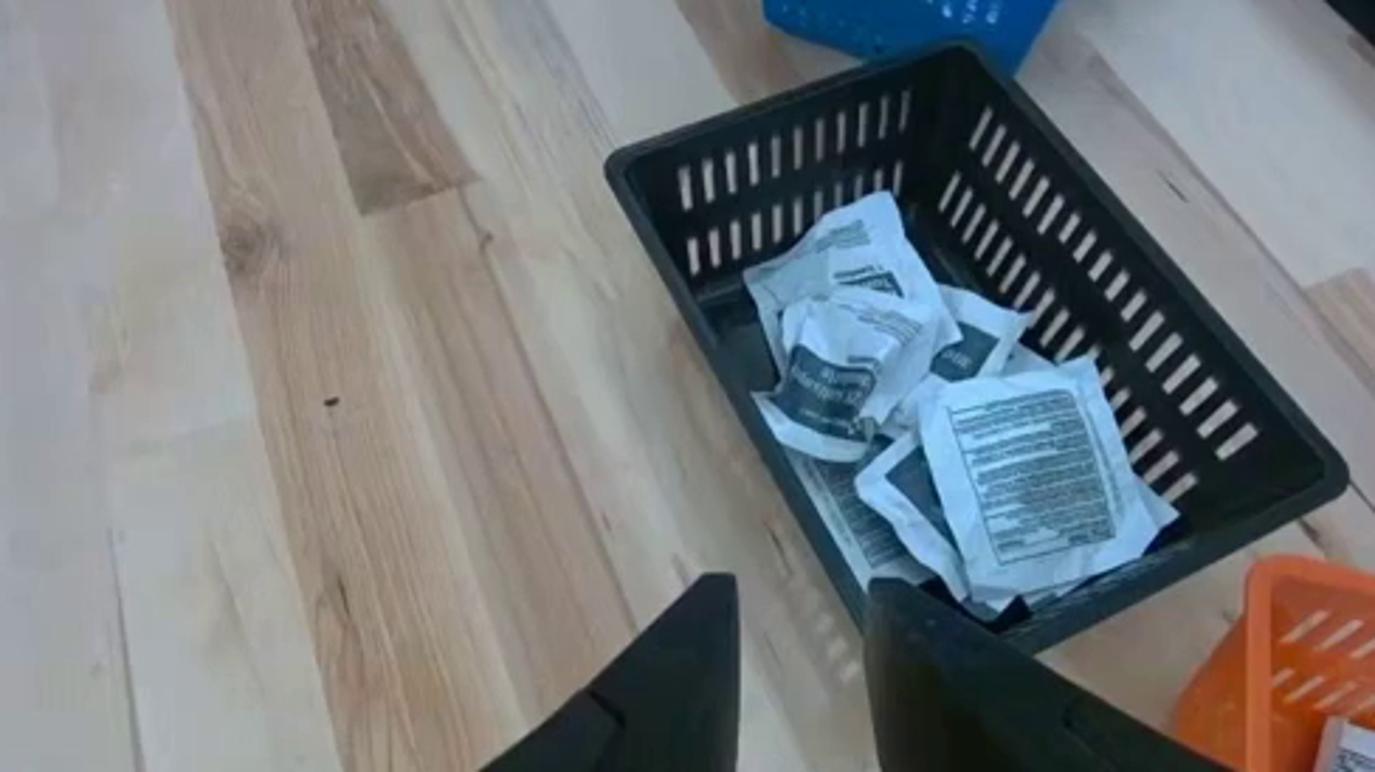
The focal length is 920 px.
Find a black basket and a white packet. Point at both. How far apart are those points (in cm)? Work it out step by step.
Black basket: at (919, 128), depth ≈ 26.4 cm
White packet: at (863, 336), depth ≈ 24.7 cm
Offset across the image ≈ 6.6 cm
Depth offset = 26.4 − 24.7 = 1.7 cm
Distance = √(offset across the image² + depth offset²) = √(6.6² + 1.7²) = 6.8 cm
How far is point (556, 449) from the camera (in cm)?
25.3
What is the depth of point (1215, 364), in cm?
20.7
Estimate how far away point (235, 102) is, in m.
0.311
